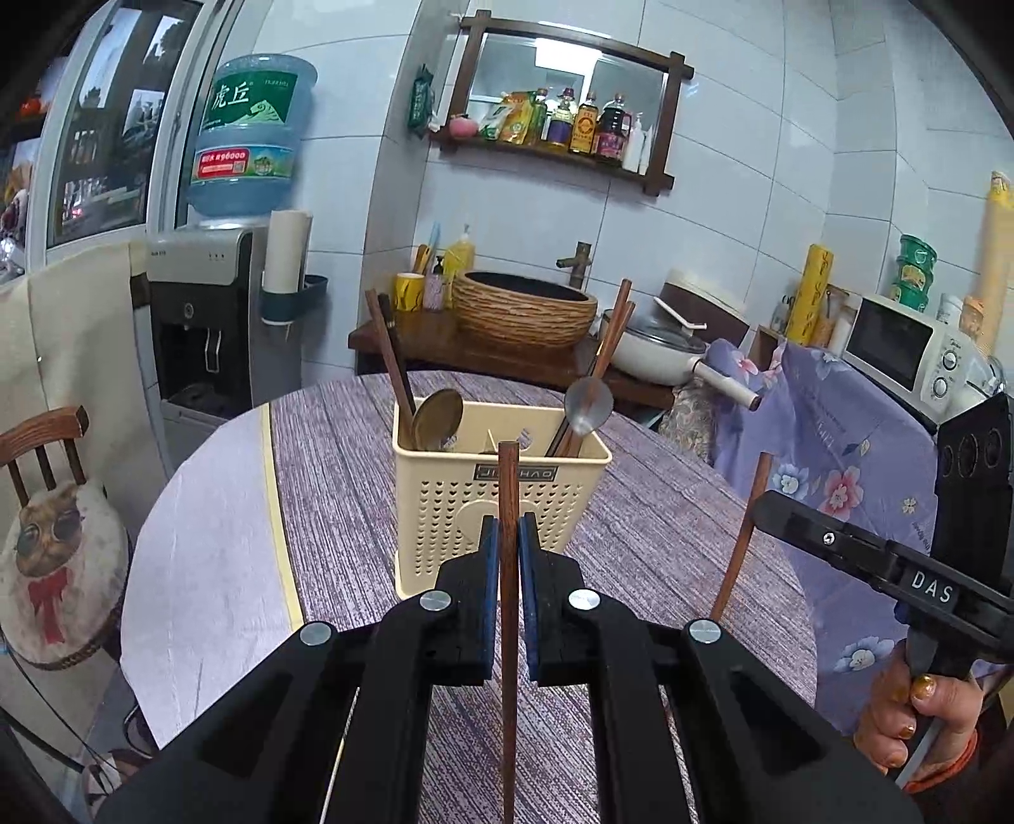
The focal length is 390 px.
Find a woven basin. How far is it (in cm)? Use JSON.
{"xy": [525, 311], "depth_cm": 82.4}
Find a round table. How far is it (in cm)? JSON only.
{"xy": [210, 539], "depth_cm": 27.1}
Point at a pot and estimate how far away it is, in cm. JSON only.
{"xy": [659, 354], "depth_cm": 81.7}
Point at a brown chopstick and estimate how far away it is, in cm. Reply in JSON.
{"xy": [507, 481], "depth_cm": 11.9}
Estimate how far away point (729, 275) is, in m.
1.131
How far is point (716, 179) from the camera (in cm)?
97.4
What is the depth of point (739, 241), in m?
1.068
